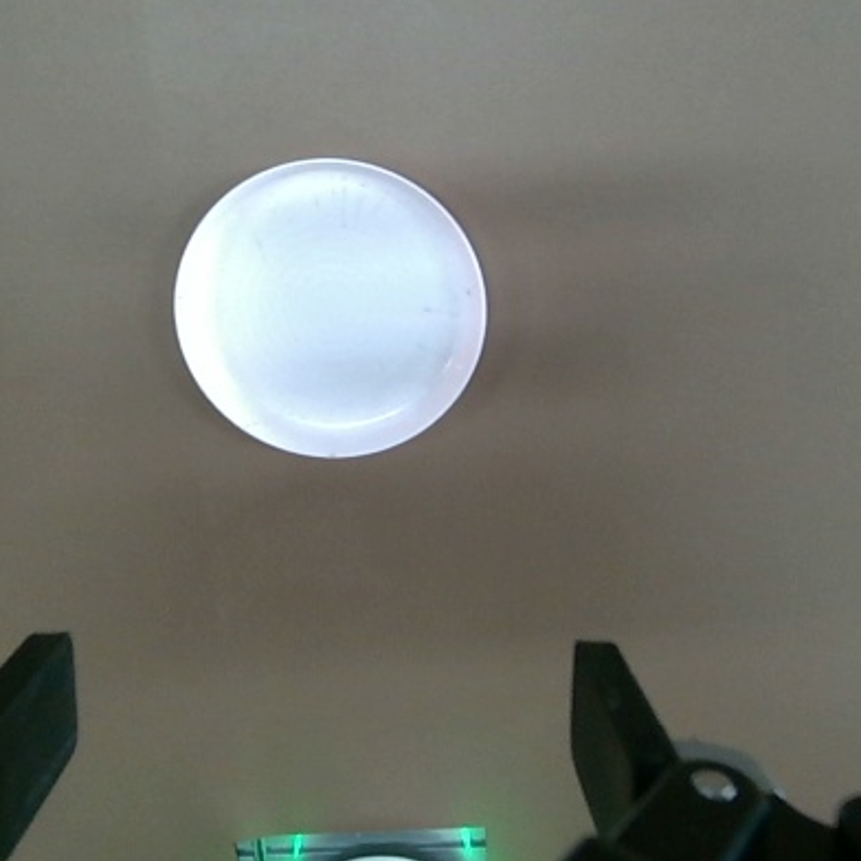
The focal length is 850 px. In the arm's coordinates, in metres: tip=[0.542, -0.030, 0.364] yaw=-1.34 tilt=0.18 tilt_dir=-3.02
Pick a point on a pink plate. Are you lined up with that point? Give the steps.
Pink plate: pixel (332, 310)
Spot straight below the gripper: (374, 271)
Gap right in the picture ≈ -0.025 m
Gap up in the picture ≈ -0.024 m
Picture right, in the arm's axes = (cos(yaw), sin(yaw)) = (cos(-1.34), sin(-1.34)) = (0.229, -0.973)
Picture up, in the arm's axes = (-sin(yaw), cos(yaw)) = (0.973, 0.229)
Move = gap right * picture right + gap up * picture up = -0.025 * (0.229, -0.973) + (-0.024) * (0.973, 0.229) = (-0.029, 0.019) m
Target = tip + move = (0.542, -0.030) + (-0.029, 0.019) = (0.513, -0.011) m
Distance to move = sqrt((-0.029)^2 + 0.019^2) = 0.035 m
Lined up (within 0.02 m)? 0.035 >= 0.02, so no
